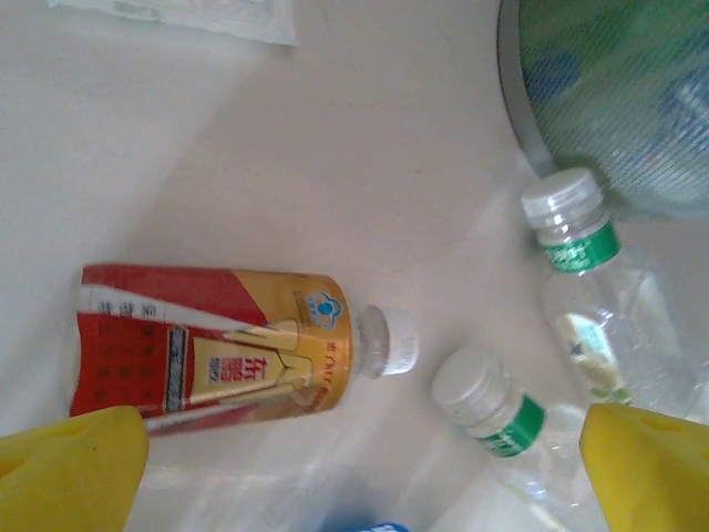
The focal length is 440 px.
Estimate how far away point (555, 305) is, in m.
0.27
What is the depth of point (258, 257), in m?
0.20
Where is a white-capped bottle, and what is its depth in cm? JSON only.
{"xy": [530, 438], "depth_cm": 22.2}
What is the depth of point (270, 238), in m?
0.20
